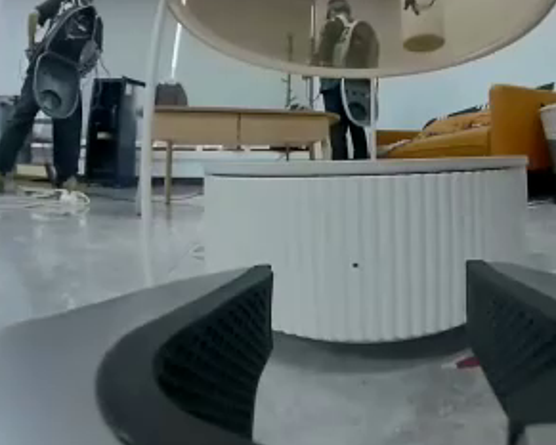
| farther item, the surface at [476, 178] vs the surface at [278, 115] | the surface at [278, 115] |
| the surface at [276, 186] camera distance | 8.7 in |
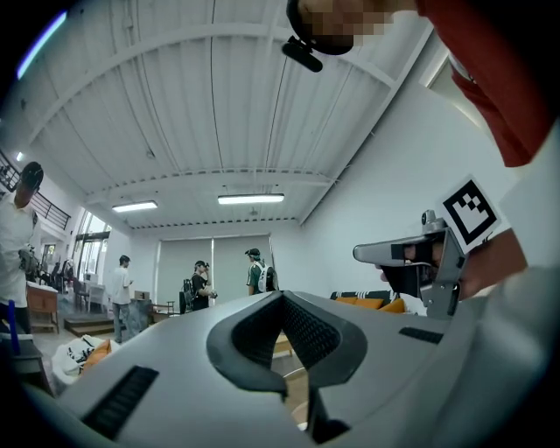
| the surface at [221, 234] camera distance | 142.0 in |
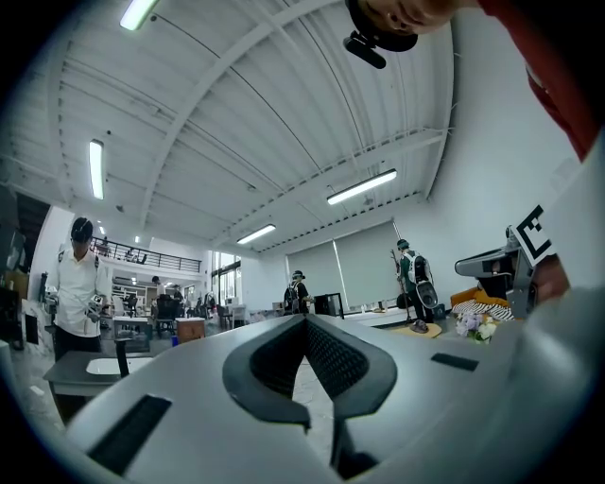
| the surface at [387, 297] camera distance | 122.8 in |
